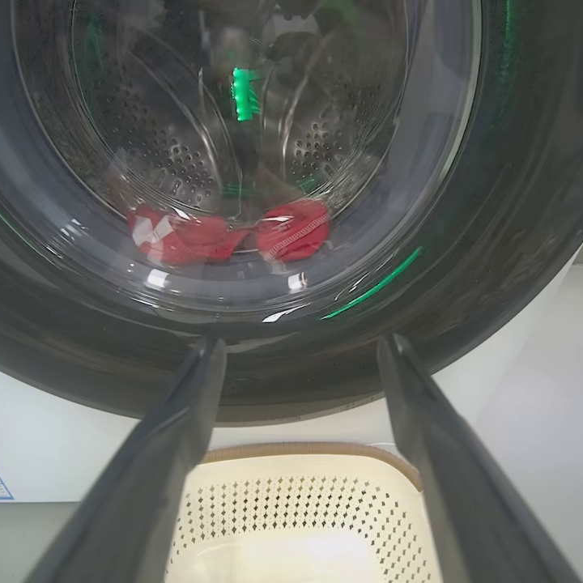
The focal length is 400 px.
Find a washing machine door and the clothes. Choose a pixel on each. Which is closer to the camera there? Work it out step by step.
Washing machine door: at (511, 244), depth ≈ 29.2 cm
Clothes: at (294, 231), depth ≈ 36.2 cm
Depths: 29.2 < 36.2
Answer: washing machine door
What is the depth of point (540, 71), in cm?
23.6
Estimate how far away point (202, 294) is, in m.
0.349
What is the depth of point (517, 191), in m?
0.278
